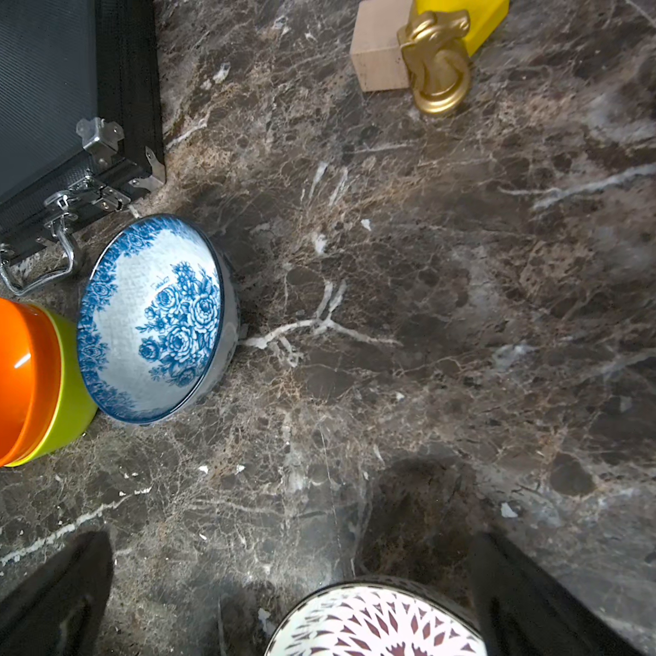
**Question:** How far must the jaws travel forward to reach the level of the plain orange bowl located at x=7, y=351 (mm)? No need to be exact. Format: JSON
**Answer:** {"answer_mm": 185}

**Question:** How much does the wrist need to advance for the fingertips to be even with the blue-floral bowl located at x=160, y=304 (mm)? No need to be exact. Format: JSON
**Answer:** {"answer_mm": 184}

**Question:** Before grasping the tan block, what lateral and vertical alignment move is needed (mm)? No need to be exact. Format: JSON Positive means right and down.
**Answer:** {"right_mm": 51, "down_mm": -124}

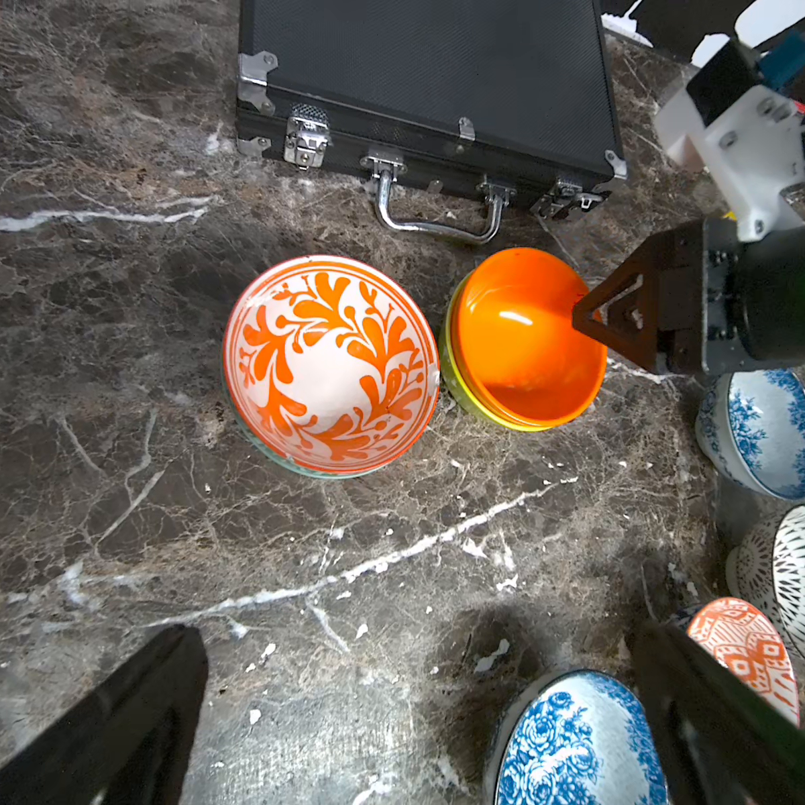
**Question:** How far must the jaws travel forward to reach the level of the metal handle (mm)? No need to be exact. Format: JSON
**Answer:** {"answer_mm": 294}

**Question:** How much does the wrist need to advance for the fingertips to be even with the orange-leaf bowl located at x=331, y=356 (mm)? No need to be exact. Format: JSON
**Answer:** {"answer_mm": 196}

**Question:** Before grasping the metal handle, what lateral and vertical alignment move is needed (mm)? No need to be exact. Format: JSON Use signs: + is right and down.
**Answer:** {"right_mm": -25, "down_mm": -73}

